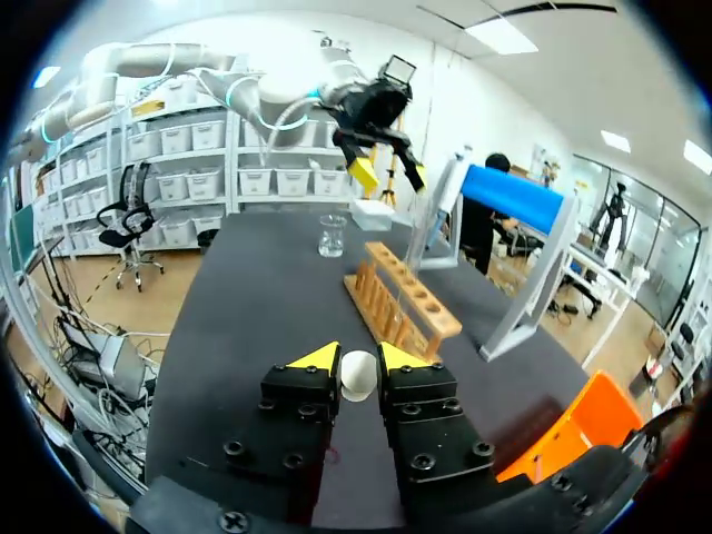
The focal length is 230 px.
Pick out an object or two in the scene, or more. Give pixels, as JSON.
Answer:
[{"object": "small white stopper", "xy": [356, 375]}]

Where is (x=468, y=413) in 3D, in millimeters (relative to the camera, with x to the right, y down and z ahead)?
(138, 195, 229)

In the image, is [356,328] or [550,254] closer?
[550,254]

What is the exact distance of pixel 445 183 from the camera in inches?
17.87

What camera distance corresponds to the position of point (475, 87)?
228.9 centimetres

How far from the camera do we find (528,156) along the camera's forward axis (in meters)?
3.087

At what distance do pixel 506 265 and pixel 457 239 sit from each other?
2040 mm

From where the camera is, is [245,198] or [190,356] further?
[245,198]

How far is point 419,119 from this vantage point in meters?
2.340

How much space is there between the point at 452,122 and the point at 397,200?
130.6 cm

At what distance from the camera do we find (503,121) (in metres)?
2.655

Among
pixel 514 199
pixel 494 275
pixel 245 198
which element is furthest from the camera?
pixel 494 275

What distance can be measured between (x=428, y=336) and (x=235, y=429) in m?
0.311

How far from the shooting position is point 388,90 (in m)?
0.259

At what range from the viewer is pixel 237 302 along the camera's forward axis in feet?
1.196

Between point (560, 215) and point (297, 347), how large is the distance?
16.41 inches

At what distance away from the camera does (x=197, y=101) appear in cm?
122.8

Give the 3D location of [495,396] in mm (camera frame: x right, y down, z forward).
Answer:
(190, 192, 249)
